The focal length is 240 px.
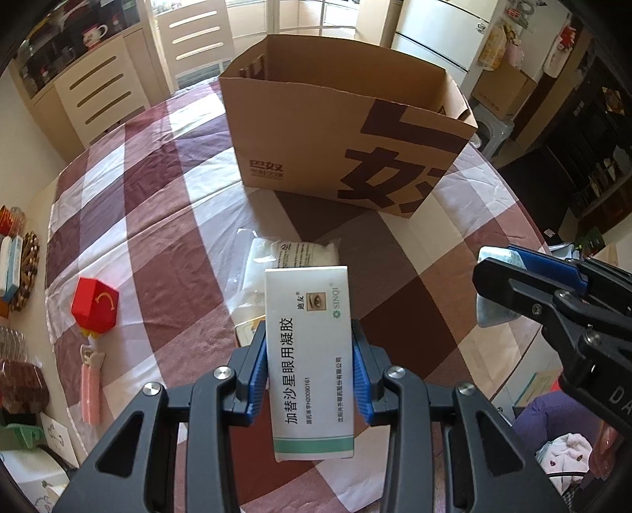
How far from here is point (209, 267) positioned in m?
0.257

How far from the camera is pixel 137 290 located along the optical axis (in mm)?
240

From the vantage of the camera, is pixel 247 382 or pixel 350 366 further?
pixel 350 366

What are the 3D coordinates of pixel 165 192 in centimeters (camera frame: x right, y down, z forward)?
(-20.4, -10.1, 29.0)

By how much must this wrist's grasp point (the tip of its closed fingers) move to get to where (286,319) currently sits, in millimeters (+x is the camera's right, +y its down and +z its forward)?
(-9, -12, -33)

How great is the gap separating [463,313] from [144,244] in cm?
41.5

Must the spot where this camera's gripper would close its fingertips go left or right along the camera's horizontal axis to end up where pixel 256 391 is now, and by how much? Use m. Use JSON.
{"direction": "left", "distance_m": 0.018}

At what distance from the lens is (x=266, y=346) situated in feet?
0.321

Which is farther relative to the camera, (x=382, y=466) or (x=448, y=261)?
(x=448, y=261)

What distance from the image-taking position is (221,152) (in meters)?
0.320

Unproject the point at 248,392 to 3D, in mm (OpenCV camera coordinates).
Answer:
(-20, 43, 71)

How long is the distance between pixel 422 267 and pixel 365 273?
7.5 centimetres

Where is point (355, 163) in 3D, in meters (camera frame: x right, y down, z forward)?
(0.044, -0.098, 0.218)

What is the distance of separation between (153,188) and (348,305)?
0.338m

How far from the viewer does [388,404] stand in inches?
2.63

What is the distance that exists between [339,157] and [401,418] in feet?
0.709

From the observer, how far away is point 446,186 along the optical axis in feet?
1.075

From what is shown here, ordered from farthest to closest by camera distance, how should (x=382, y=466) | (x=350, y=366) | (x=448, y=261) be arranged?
1. (x=448, y=261)
2. (x=382, y=466)
3. (x=350, y=366)

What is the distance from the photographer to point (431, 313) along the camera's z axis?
255 mm

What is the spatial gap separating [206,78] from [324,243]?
1472 mm

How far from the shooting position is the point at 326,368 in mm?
93

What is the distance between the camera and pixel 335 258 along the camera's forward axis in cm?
23.9

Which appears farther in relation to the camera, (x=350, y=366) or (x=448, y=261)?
(x=448, y=261)

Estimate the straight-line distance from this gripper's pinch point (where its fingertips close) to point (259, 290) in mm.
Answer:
117

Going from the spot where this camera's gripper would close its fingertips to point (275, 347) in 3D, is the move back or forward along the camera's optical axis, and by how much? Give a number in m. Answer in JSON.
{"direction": "back", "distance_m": 0.036}

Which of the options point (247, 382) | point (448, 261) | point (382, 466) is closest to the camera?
point (247, 382)

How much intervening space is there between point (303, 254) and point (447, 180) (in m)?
0.282
